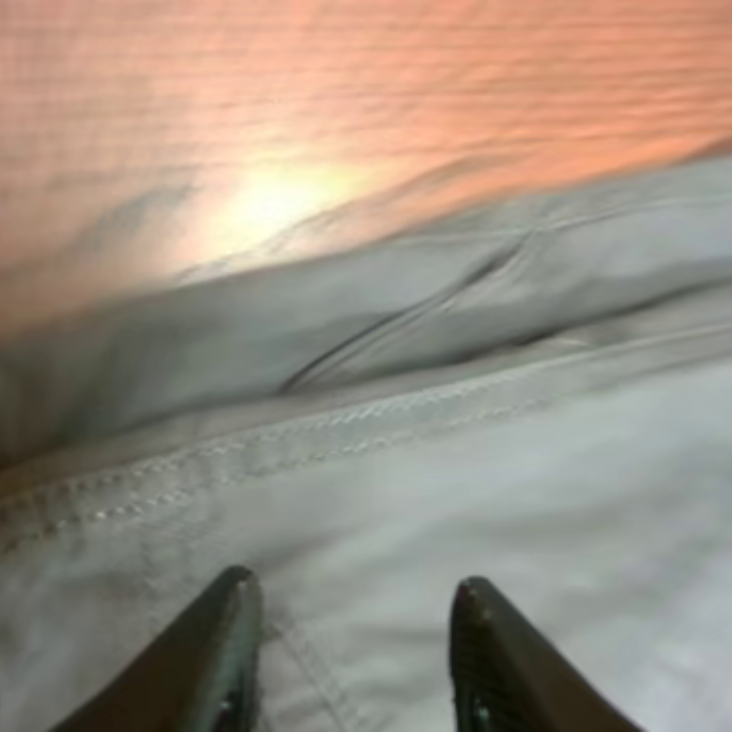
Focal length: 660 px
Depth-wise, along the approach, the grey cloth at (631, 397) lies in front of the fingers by 10.6 centimeters.
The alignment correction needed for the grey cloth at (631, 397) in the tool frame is 8.3 centimeters to the right and 2.4 centimeters down.
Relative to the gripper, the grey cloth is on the right.
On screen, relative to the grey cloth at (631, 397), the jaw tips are lower.
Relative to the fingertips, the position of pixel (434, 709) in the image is lower.
